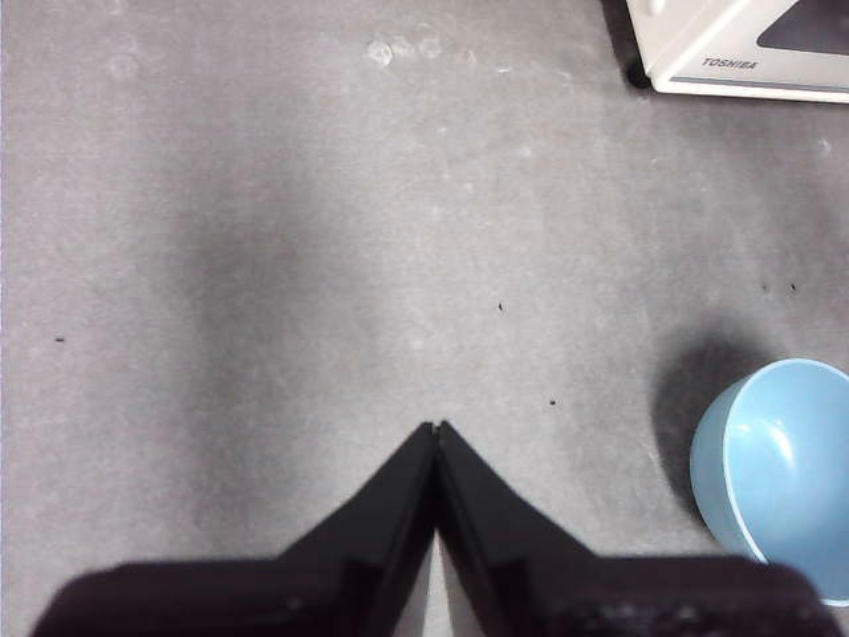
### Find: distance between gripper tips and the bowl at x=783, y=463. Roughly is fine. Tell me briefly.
312 millimeters, roughly.

